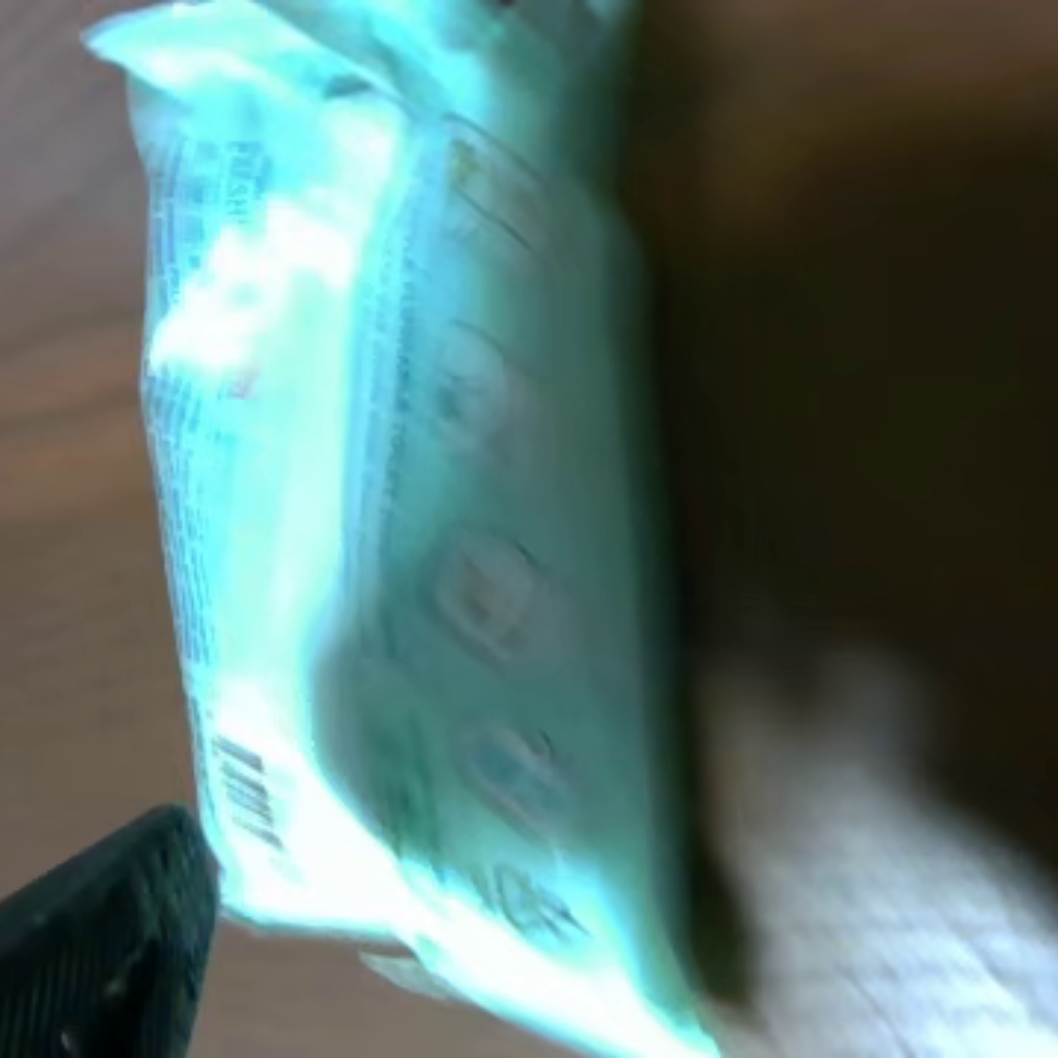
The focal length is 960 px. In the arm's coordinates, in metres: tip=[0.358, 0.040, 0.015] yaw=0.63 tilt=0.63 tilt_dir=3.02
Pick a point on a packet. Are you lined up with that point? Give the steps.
Packet: pixel (392, 395)
Spot straight below the gripper: (735, 803)
Offset right in the image: about -0.026 m
Offset up in the image: about 0.049 m
Image right, in the arm's axes = (cos(yaw), sin(yaw)) = (cos(0.63), sin(0.63)) = (0.808, 0.589)
Image up, in the arm's axes = (-sin(yaw), cos(yaw)) = (-0.589, 0.808)
Move = offset right * image right + offset up * image up = -0.026 * (0.808, 0.589) + 0.049 * (-0.589, 0.808) = (-0.050, 0.024) m
New position = tip + move = (0.358, 0.040) + (-0.050, 0.024) = (0.308, 0.064) m
Length of the move = sqrt((-0.050)^2 + 0.024^2) = 0.055 m
Lined up (within 0.02 m)? 0.055 >= 0.02, so no
